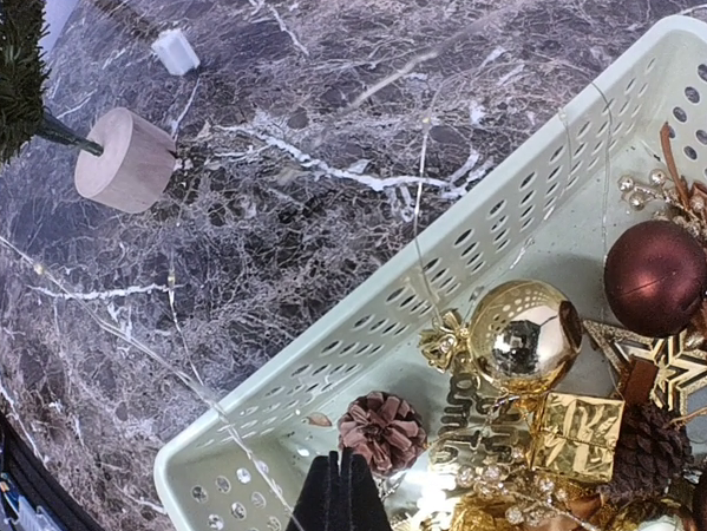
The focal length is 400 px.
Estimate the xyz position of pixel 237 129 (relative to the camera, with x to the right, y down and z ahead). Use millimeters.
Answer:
(-83, -98, 272)

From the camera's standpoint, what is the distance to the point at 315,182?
0.782 feet

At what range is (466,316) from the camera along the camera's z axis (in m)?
0.19

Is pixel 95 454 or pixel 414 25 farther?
pixel 95 454

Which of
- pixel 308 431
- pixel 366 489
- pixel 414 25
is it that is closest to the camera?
pixel 366 489

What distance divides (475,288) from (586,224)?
6.5 cm

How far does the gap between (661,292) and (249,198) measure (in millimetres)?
233

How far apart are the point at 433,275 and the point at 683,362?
133 millimetres

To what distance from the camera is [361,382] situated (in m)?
0.20

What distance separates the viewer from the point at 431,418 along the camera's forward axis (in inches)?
7.33

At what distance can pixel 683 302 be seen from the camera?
11.8 cm

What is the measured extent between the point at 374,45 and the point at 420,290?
182 millimetres

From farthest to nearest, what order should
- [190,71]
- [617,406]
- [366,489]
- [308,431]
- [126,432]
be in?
[190,71] → [126,432] → [308,431] → [617,406] → [366,489]

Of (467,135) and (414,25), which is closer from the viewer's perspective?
(467,135)

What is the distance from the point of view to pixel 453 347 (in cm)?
18.7

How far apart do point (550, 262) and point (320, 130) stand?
15.7 cm

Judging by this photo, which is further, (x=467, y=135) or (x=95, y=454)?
(x=95, y=454)

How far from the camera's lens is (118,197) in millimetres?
269

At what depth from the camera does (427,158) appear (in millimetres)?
215

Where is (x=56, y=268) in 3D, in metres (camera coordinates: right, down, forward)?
(-0.307, 0.003, 0.339)

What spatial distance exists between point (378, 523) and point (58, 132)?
278 mm

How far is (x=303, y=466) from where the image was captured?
205 millimetres

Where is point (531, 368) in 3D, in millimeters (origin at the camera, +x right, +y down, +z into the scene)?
(68, 39, 141)
